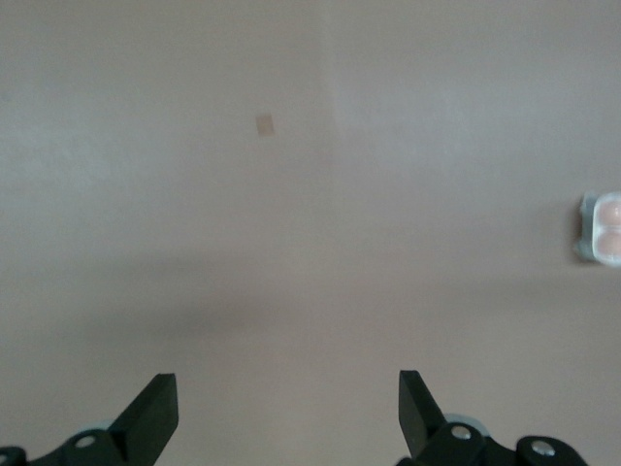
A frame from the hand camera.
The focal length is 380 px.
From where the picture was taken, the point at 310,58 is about 53.3 cm away.
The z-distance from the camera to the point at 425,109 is 54.5 cm.
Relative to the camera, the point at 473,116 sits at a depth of 54.8 cm.
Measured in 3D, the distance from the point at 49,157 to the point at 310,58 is 40.4 cm.
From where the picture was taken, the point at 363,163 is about 55.4 cm away.
